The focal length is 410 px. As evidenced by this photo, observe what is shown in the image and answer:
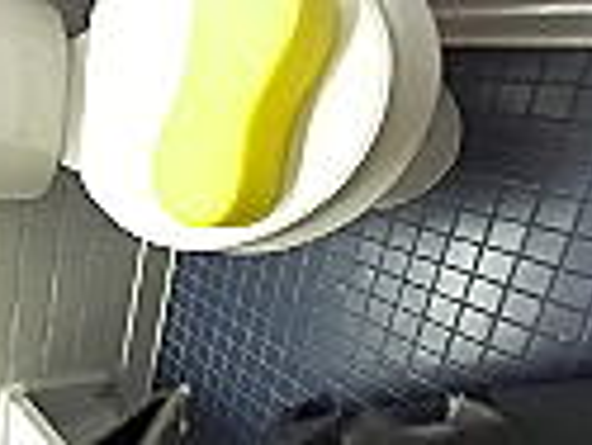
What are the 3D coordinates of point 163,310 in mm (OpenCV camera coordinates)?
(-400, 265, 1207)

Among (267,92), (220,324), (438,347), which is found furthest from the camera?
(220,324)

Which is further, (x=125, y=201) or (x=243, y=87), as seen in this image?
(x=125, y=201)

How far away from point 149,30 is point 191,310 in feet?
2.683

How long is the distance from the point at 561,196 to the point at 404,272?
26.1cm

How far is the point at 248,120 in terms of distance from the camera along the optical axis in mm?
328

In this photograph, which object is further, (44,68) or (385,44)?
(44,68)

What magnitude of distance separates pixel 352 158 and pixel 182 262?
3.008 feet

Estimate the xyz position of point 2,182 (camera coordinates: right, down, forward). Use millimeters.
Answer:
(-478, -66, 620)

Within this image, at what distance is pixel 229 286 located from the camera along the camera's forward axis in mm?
1054

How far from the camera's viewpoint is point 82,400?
102.9cm

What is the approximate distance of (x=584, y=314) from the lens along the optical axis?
2.062 ft

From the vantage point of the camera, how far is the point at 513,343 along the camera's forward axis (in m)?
0.680

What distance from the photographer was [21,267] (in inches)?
32.68

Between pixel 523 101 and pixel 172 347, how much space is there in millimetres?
1036

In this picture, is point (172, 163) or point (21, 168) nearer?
point (172, 163)

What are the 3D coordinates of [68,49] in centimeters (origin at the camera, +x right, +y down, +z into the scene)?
(-38.1, -29.1, 65.3)

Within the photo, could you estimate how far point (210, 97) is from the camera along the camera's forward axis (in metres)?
0.344

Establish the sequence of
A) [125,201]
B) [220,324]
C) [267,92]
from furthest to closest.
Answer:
[220,324] > [125,201] > [267,92]

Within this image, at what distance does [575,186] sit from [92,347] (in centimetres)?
109.4

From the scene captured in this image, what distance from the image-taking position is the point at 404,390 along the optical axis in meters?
0.779

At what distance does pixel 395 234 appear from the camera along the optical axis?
0.790 metres

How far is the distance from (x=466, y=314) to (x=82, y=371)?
0.940 metres
